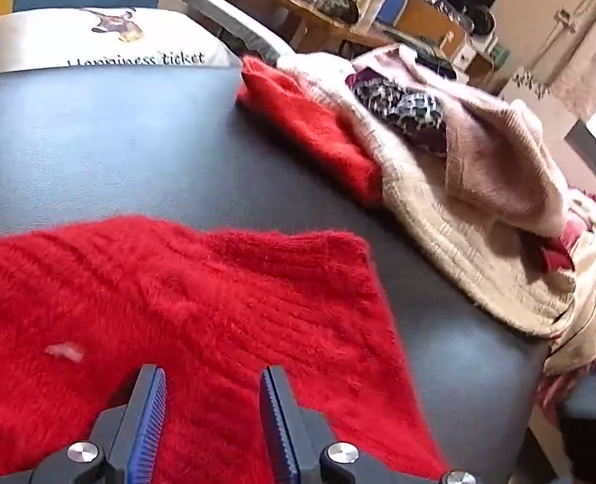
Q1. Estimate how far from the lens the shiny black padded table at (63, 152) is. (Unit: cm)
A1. Maybe 26.9 centimetres.

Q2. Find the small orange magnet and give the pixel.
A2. I don't see any small orange magnet in this image.

